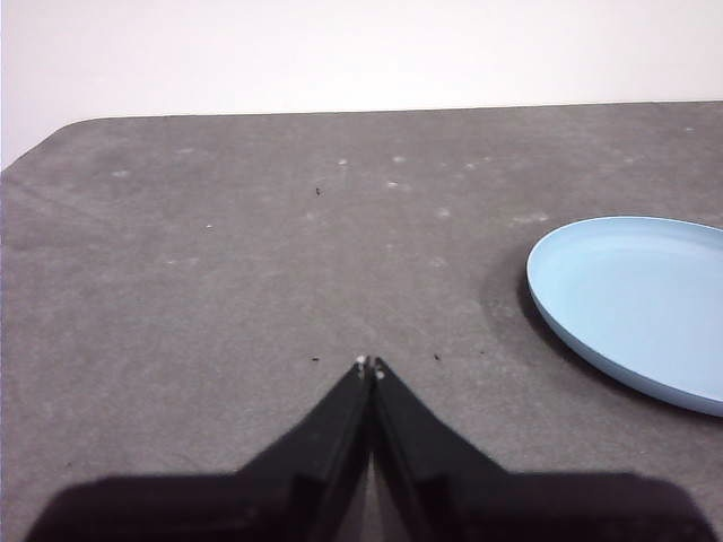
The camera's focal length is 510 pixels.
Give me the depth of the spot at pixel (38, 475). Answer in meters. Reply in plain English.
Depth: 0.242 m.
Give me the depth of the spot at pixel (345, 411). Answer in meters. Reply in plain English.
Depth: 0.099 m.
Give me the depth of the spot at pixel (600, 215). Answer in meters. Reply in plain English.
Depth: 0.474 m.
